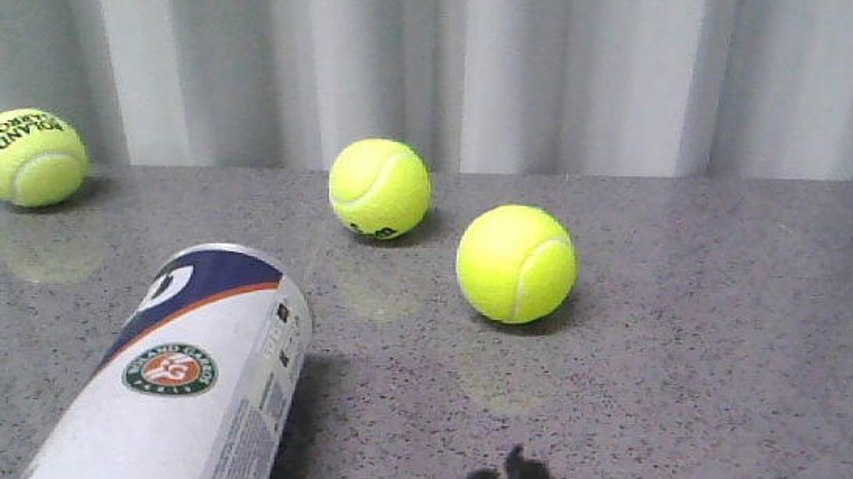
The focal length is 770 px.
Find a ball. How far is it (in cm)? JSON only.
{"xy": [42, 155], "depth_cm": 51.9}
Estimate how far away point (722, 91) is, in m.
0.649
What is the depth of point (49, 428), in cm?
35.0
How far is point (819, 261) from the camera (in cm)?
53.2
